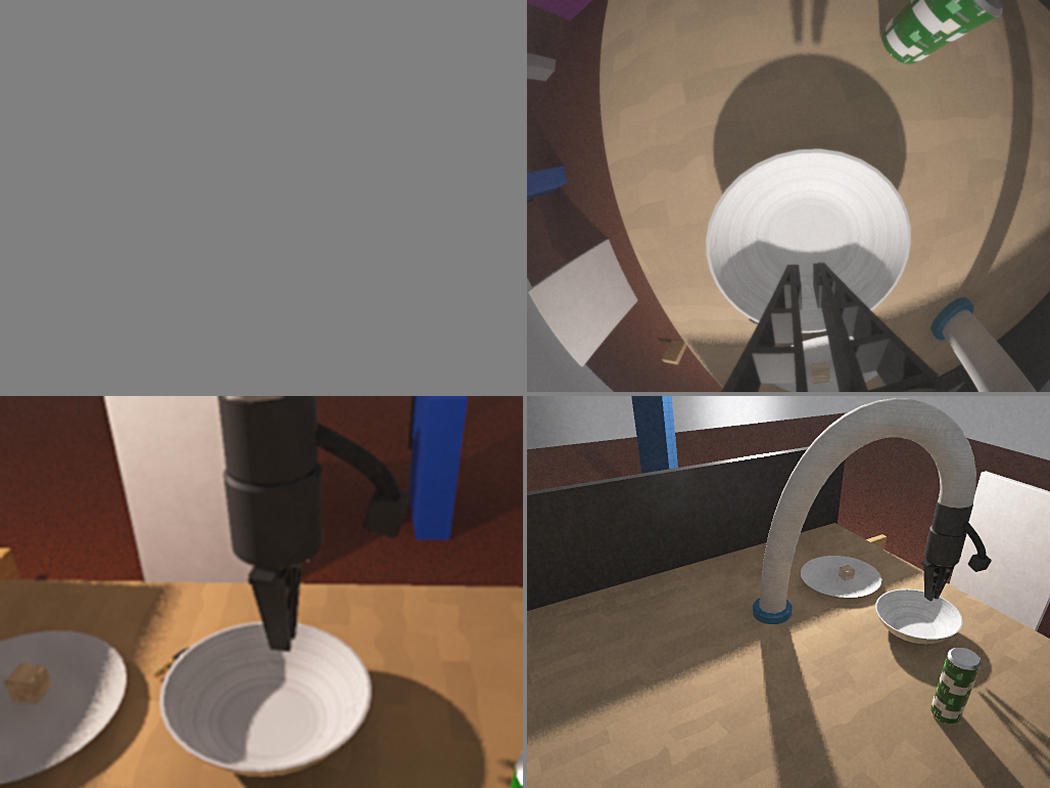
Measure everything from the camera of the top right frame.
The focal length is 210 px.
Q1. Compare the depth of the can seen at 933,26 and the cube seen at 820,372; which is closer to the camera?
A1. the can

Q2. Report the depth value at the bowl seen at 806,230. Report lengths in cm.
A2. Depth: 21.3 centimetres.

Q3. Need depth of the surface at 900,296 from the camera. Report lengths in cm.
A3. That's 24.0 centimetres.

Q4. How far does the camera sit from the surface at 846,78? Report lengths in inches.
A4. The surface at 846,78 sits about 7.2 inches away.

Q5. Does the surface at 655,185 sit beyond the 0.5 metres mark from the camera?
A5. no

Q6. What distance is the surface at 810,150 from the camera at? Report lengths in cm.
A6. It's about 15.3 centimetres away.

